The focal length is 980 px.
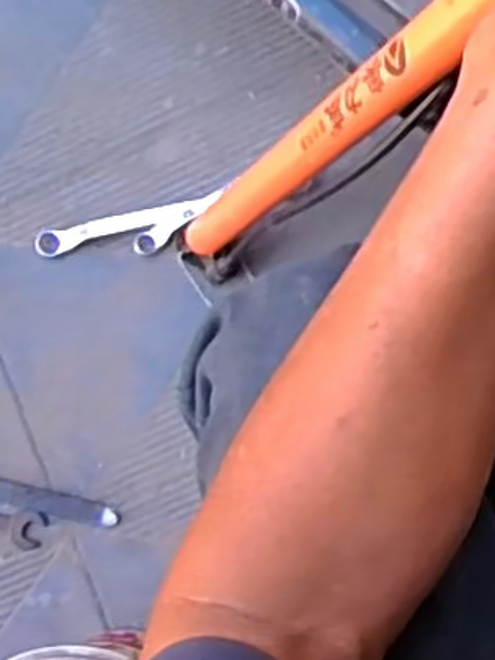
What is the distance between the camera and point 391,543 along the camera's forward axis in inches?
12.27

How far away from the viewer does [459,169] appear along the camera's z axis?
28.0cm

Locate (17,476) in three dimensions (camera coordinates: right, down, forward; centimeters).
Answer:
(-21.6, 13.7, 91.2)

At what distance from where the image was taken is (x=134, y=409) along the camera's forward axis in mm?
908

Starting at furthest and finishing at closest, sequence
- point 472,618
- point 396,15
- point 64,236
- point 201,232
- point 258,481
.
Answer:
1. point 64,236
2. point 201,232
3. point 396,15
4. point 472,618
5. point 258,481

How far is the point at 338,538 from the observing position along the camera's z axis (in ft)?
1.014

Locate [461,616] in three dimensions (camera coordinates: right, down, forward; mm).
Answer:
(87, 117, 391)

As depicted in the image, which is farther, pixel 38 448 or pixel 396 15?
pixel 38 448

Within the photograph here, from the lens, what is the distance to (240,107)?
2.962 ft

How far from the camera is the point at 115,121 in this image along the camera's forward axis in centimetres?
91.5

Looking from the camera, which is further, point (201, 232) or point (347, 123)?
point (201, 232)

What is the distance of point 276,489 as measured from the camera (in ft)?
1.019

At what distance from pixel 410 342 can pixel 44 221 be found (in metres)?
0.677

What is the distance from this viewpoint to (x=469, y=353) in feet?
1.000

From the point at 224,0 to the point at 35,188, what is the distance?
0.806ft

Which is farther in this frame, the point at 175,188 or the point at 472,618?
the point at 175,188

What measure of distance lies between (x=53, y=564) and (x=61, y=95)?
0.437m

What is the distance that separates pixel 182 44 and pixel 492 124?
0.676 metres

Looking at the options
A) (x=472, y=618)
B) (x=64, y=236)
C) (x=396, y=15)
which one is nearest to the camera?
(x=472, y=618)

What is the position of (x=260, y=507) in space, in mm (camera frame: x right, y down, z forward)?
(4, 57, 312)

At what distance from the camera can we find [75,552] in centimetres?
90.3

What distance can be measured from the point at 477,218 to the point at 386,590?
126 millimetres
